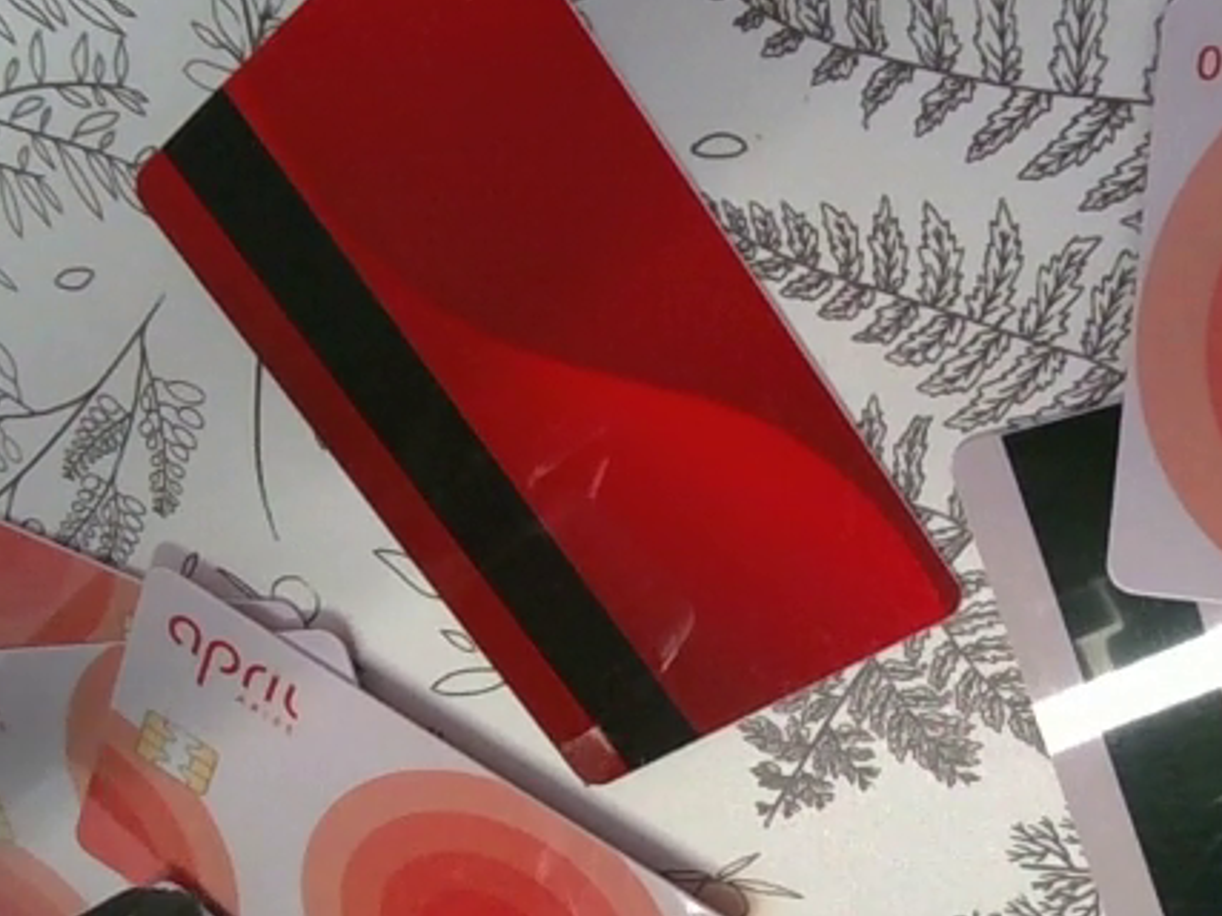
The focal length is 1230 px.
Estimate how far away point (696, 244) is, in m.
0.12
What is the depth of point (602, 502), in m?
0.13
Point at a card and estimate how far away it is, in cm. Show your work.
Pixel: (433, 218)
Edges: (295, 15), (774, 699)
Span in pixels = sqrt((774 - 295)**2 + (699 - 15)**2) = 835 px
Actual span ~ 8.5 cm
Distance = focal length * actual span / span in pixels = 1230 * 8.5 / 835 = 12.5 cm
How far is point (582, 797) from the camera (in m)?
0.15
